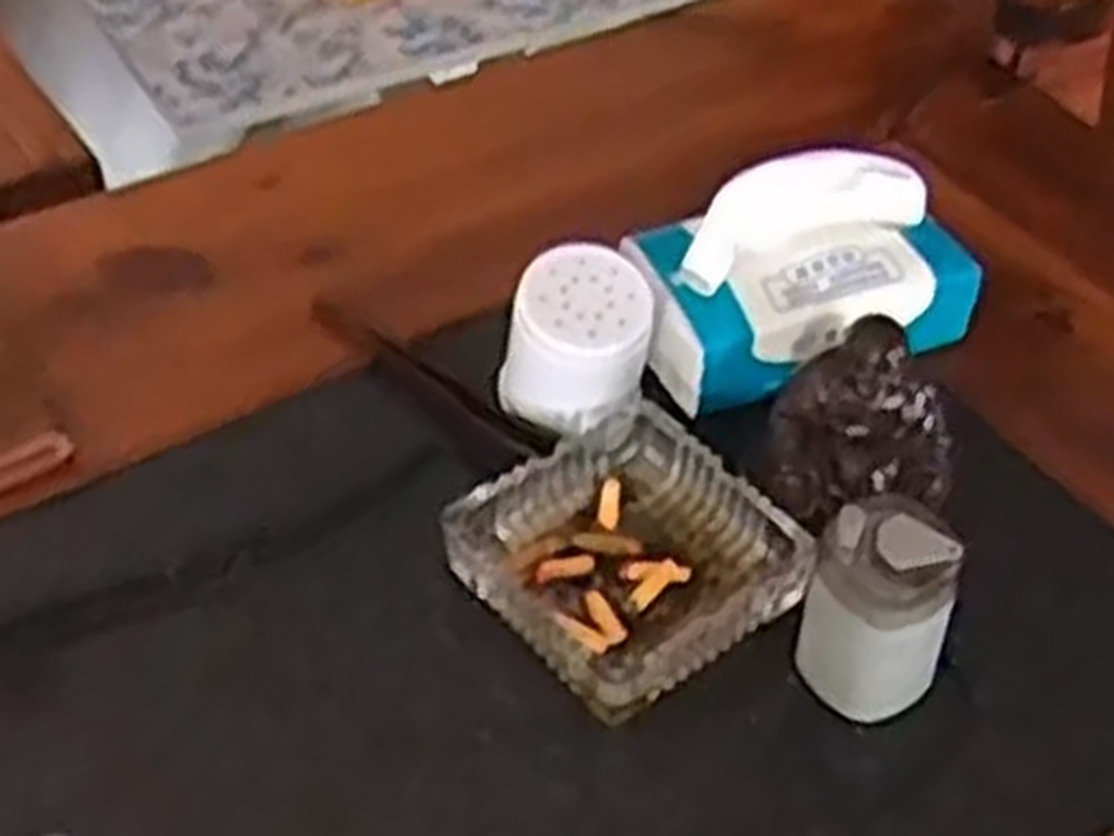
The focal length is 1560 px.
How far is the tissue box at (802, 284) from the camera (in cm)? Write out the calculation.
Edges: (650, 363), (981, 266)
Real size ~ 17.3 cm
Apparent size = sqrt((981 - 650)**2 + (363 - 266)**2) = 345 px
Distance from the camera = focal length * real size / apparent size = 1560 * 17.3 / 345 = 78.2 cm
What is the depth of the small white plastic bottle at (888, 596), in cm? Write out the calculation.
Edges: (908, 500), (849, 722)
Real size ~ 9.5 cm
Apparent size = sqrt((908 - 849)**2 + (722 - 500)**2) = 230 px
Distance from the camera = focal length * real size / apparent size = 1560 * 9.5 / 230 = 64.4 cm
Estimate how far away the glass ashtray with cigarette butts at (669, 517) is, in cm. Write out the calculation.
Edges: (529, 458), (726, 652)
Real size ~ 12.2 cm
Apparent size = sqrt((726 - 529)**2 + (652 - 458)**2) = 276 px
Distance from the camera = focal length * real size / apparent size = 1560 * 12.2 / 276 = 69.0 cm
